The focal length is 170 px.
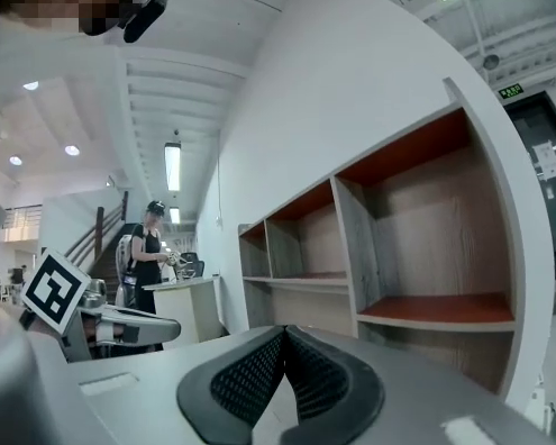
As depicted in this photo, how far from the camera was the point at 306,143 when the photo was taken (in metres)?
0.614

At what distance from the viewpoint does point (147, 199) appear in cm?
314.6

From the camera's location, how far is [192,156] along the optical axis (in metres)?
2.553

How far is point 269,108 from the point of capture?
0.902m

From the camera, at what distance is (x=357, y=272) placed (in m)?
0.287

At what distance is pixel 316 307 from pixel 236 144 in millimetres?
1390

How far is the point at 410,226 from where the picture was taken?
29.4 centimetres

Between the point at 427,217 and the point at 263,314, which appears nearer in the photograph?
the point at 427,217

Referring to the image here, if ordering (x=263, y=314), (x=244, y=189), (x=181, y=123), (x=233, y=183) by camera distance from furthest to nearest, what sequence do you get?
(x=181, y=123) > (x=233, y=183) > (x=244, y=189) > (x=263, y=314)

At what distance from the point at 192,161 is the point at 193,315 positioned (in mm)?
2434

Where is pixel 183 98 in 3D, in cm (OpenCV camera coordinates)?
(-104.1, -139.5, 156.4)

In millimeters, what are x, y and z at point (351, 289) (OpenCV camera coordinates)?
(132, 119, 273)

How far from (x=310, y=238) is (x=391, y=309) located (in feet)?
1.162

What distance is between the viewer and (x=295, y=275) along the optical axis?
0.517 metres

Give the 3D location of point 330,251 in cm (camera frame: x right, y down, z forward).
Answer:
(15.9, 8.4, 48.8)

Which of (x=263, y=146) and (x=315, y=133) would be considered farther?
(x=263, y=146)

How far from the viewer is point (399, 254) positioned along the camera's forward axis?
31.0cm

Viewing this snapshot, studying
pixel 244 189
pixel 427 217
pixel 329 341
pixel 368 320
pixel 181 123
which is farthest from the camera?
pixel 181 123

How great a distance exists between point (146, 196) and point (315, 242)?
3.792m

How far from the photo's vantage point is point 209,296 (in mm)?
1627

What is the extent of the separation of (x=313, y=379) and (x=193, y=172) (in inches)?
135.18

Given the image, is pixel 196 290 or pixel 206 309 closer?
pixel 196 290

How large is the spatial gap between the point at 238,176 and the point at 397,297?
49.54 inches
